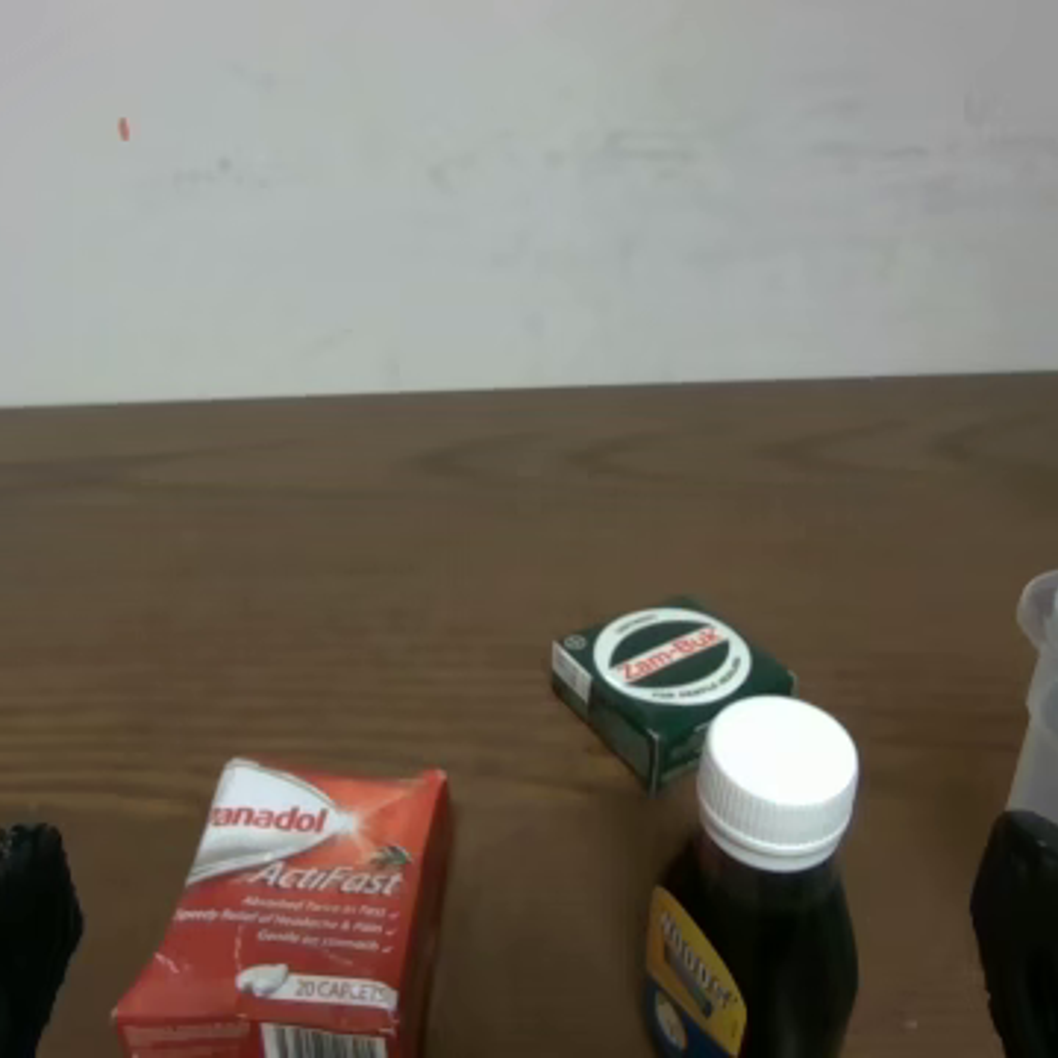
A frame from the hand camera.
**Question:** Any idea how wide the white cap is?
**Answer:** 2.8 cm

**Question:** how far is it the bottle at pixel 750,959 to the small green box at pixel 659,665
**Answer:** 15.1 cm

